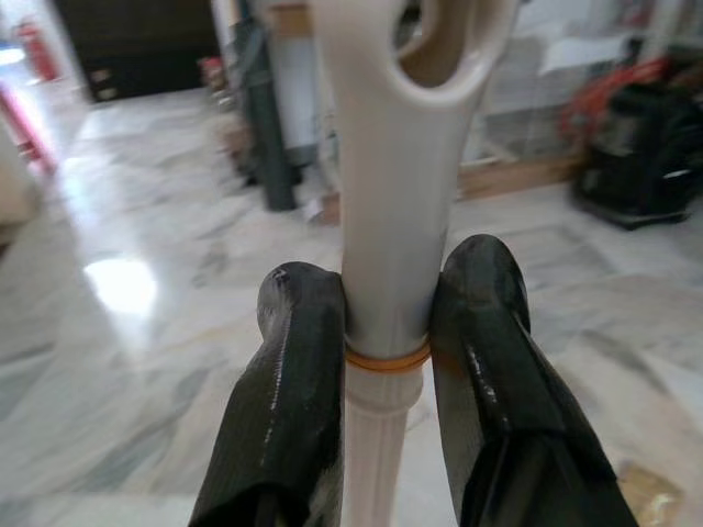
**Question:** which of the handle at (387, 253) and the spot at pixel (113, 497) does the camera see from farther away
**Answer:** The spot at pixel (113, 497)

**Question:** What's the depth to the spot at pixel (441, 190)?
**Answer:** 7.7 centimeters

**Question:** Does the spot at pixel (415, 357) fall at a range of less than 6 centimeters from the camera? Answer yes or no.
**Answer:** No

**Question:** How much distance separates the camera from the spot at pixel (435, 257)?
**Answer:** 8.8 centimeters

**Question:** Looking at this photo, would you say the spot at pixel (448, 134) is nearer to the camera than the spot at pixel (116, 462)? Answer yes or no.
**Answer:** Yes

